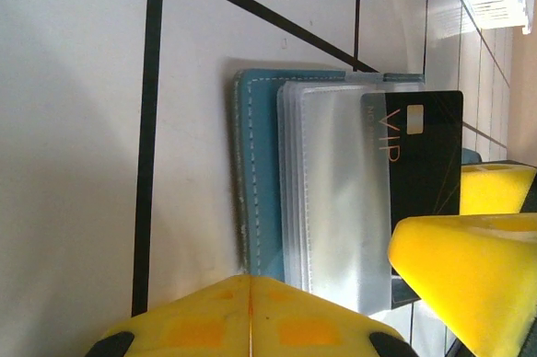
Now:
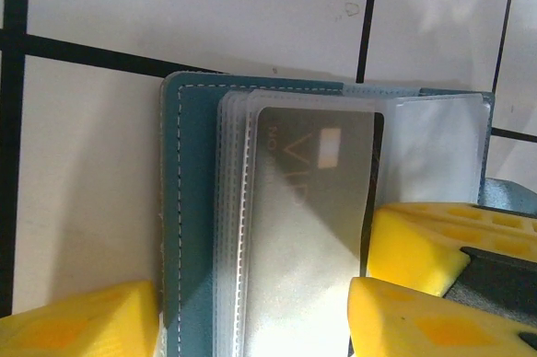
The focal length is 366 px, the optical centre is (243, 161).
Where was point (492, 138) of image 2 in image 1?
hidden
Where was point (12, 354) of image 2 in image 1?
on the gripper
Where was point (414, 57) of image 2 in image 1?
[382, 34]
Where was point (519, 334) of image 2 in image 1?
on the gripper
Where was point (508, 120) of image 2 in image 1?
hidden
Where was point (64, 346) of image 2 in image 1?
on the gripper
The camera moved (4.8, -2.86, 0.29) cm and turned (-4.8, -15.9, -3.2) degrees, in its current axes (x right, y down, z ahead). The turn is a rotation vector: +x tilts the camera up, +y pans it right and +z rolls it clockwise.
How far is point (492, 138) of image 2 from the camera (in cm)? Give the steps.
Match in image 1: hidden, so can't triangulate
Estimated depth ≈ 18.4 cm
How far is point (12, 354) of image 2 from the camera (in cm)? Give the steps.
Match in image 1: it moves with the camera, so can't triangulate
Estimated depth ≈ 5.8 cm
